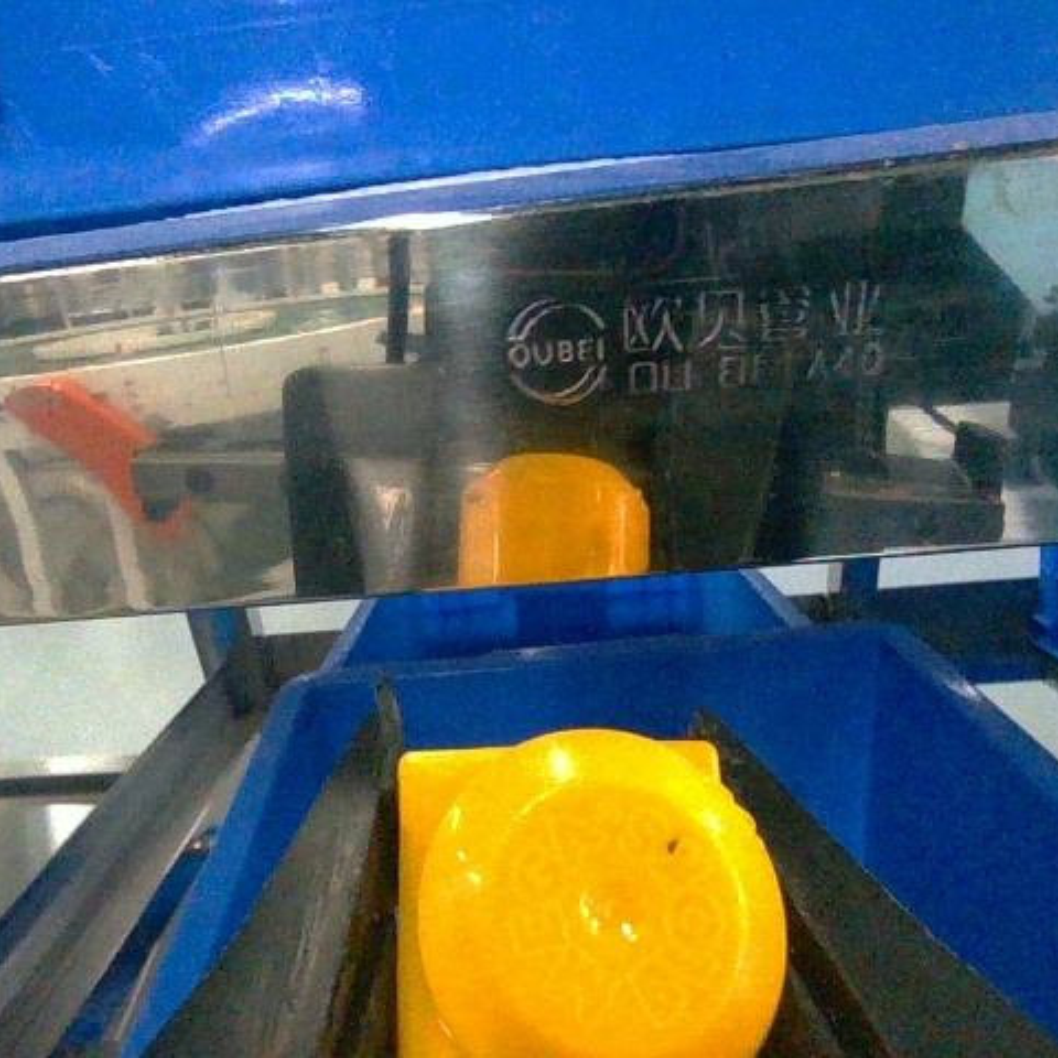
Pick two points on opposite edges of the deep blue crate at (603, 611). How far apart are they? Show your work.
Physical span ≈ 33.8 cm
Endpoints: (342, 635), (783, 595)
Span in pixels = √((783 − 342)² + (635 − 595)²) = 443 px
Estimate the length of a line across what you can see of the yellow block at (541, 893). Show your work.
Physical span ≈ 3.1 cm
Endpoints: (400, 893), (779, 893)
Span in pixels = 779 − 400 = 379 px
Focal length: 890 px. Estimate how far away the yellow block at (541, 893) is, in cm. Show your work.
Distance from the camera = focal length × physical span / span in pixels = 890 × 3.1 / 379 = 7.3 cm
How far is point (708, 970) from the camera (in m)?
0.071
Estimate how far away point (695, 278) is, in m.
0.128
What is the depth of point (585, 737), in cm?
7.7
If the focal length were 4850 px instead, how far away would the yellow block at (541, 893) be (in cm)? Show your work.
Distance from the camera = focal length × physical span / span in pixels = 4850 × 3.1 / 379 = 39.7 cm
